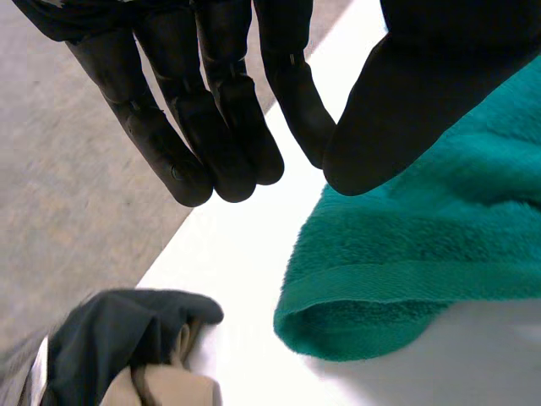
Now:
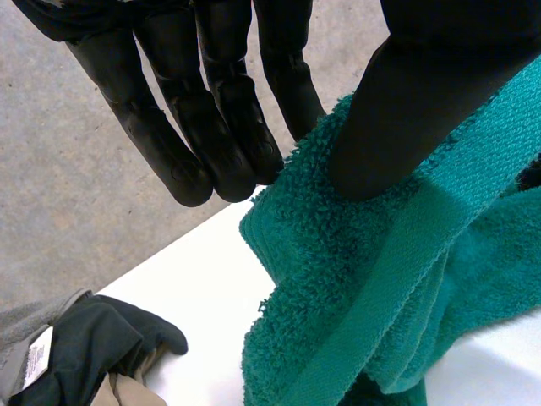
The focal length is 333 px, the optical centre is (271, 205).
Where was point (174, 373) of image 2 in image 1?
[216, 344]
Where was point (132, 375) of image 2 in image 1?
[167, 360]
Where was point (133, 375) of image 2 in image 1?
[169, 361]
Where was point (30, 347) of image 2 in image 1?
[32, 367]
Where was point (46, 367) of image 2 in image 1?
[45, 382]
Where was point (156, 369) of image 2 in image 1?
[197, 346]
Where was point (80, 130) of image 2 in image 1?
[40, 134]
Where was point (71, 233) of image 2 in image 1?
[77, 245]
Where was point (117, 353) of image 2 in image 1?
[129, 341]
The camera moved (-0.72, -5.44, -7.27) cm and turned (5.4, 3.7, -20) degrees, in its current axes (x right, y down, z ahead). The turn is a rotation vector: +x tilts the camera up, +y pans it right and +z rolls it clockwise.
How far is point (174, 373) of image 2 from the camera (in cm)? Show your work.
In image 1: (216, 344)
Lens distortion: small
Without the rotation = (216, 344) rotated by (-5.4, -3.7, 20) degrees = (138, 351)
Shift in x = 138 - 174 = -36 px
Pixels from centre = 138 - 271 = -133 px
Depth = (focal length × move right - pixels from centre × move ahead) / shift = (333 × (-0.72) - (-133) × (-7.27)) / (-36) = (-239.76 - 966.91) / (-36) = -1206.67 / (-36) = 33.5 cm
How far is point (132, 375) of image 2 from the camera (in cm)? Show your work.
In image 1: (167, 360)
Lens distortion: small
Without the rotation = (167, 360) rotated by (-5.4, -3.7, 20) degrees = (82, 351)
Shift in x = 82 - 132 = -50 px
Pixels from centre = 82 - 271 = -189 px
Depth = (focal length × move right - pixels from centre × move ahead) / shift = (333 × (-0.72) - (-189) × (-7.27)) / (-50) = (-239.76 - 1374.03) / (-50) = -1613.79 / (-50) = 32.3 cm
